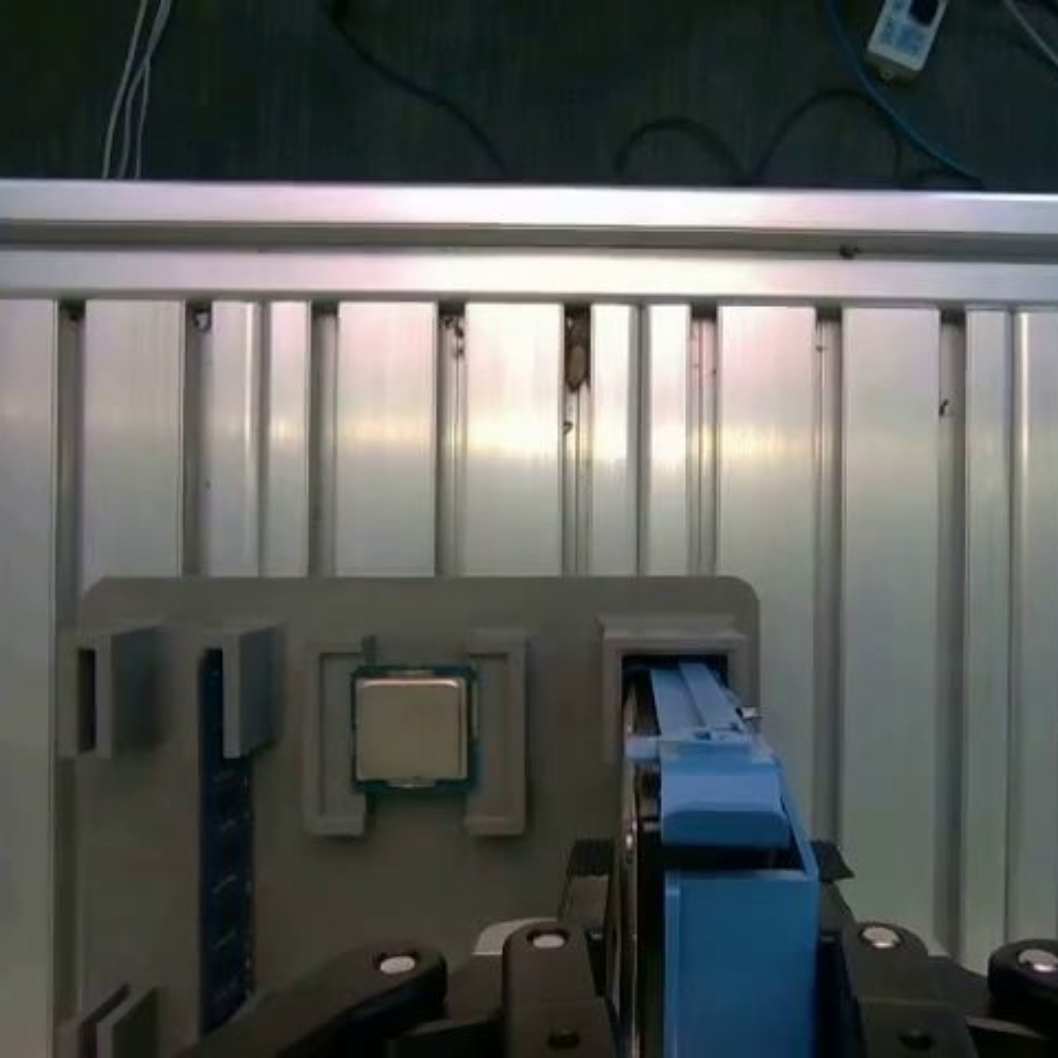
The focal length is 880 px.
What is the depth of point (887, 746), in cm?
27.8
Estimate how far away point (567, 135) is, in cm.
111.9
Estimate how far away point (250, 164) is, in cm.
111.7
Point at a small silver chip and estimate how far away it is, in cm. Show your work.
Pixel: (413, 715)
Endpoints: (355, 729), (468, 729)
Apparent size = 468 - 355 = 113 px
Physical size ≈ 3.3 cm
Depth = focal length · physical size / apparent size = 880 · 3.3 / 113 = 25.7 cm
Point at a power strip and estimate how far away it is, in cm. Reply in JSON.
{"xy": [898, 49], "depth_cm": 111.1}
